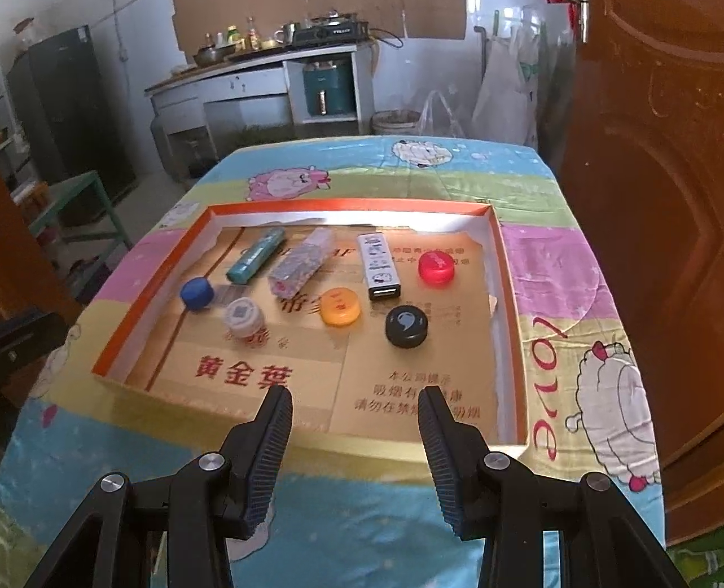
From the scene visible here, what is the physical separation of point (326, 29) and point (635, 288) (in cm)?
147.3

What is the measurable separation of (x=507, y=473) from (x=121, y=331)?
288mm

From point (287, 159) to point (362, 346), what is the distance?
1.275 feet

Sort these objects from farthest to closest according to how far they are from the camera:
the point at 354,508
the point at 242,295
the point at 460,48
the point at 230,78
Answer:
the point at 460,48 > the point at 230,78 > the point at 242,295 > the point at 354,508

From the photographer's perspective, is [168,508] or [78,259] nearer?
[168,508]

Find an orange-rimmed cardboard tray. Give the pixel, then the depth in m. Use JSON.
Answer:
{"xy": [501, 268], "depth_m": 0.254}

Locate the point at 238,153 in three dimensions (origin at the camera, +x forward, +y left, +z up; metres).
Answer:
(0.574, 0.224, 0.258)

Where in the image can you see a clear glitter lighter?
[302, 263]

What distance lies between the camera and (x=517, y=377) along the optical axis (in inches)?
7.40

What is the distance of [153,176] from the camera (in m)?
2.360

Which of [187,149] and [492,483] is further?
[187,149]

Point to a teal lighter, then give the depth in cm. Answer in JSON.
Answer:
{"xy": [254, 255], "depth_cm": 30.5}

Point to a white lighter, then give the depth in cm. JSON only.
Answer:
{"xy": [380, 266], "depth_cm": 27.8}

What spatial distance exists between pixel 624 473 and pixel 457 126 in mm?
1266

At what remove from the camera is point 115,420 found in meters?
0.208

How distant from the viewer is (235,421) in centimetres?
18.0

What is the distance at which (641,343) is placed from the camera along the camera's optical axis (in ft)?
1.600

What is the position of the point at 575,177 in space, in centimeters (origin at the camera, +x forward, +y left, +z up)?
(77.8, -57.8, 31.9)

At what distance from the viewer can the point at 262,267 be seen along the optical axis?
1.017ft

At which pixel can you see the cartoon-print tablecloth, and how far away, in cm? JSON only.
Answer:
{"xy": [420, 567], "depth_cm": 13.6}

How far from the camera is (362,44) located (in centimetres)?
128.3

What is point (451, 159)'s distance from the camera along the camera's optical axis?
460 millimetres
